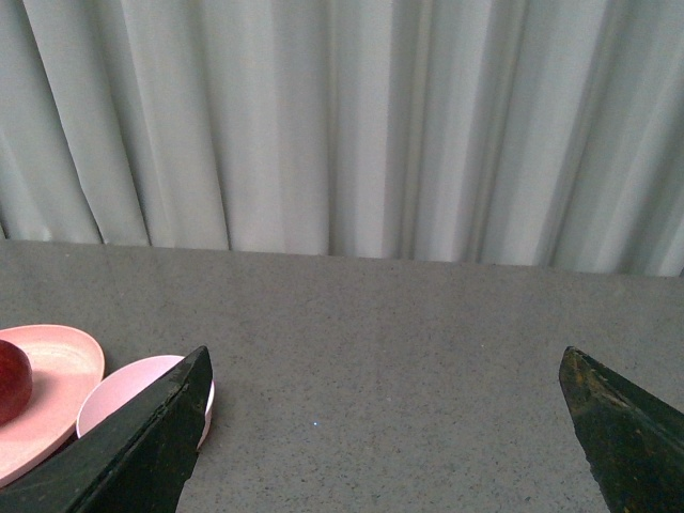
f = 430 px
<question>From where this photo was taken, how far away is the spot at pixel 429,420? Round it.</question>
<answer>0.44 m</answer>
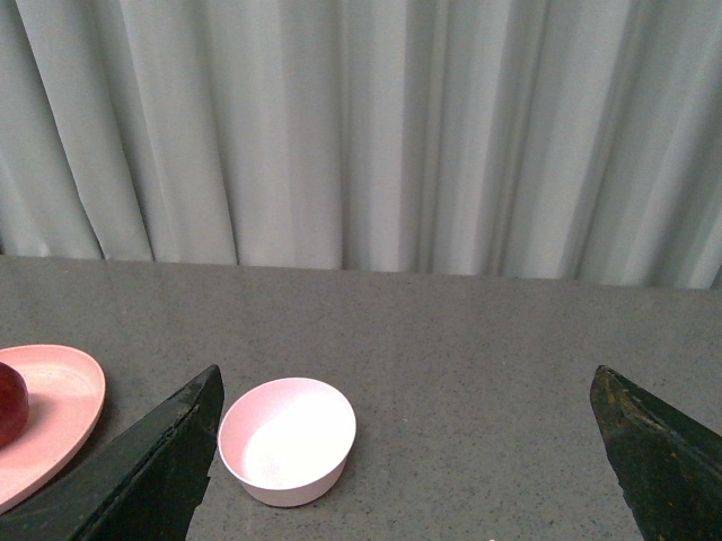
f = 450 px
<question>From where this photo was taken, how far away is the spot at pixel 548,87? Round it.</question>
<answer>0.62 m</answer>
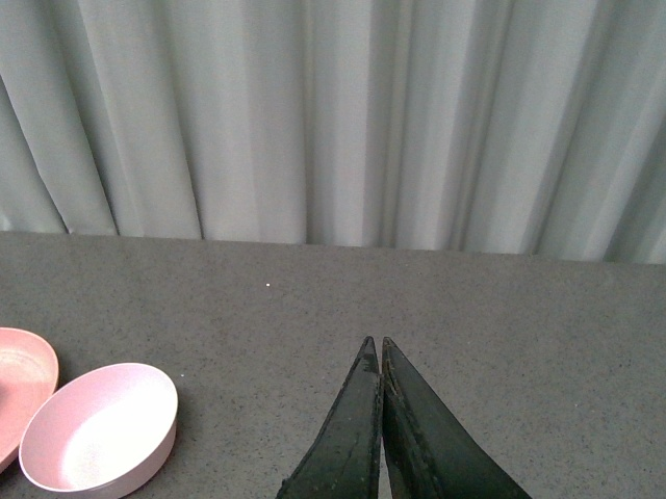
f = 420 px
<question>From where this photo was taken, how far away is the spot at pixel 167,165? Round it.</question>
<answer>0.62 m</answer>
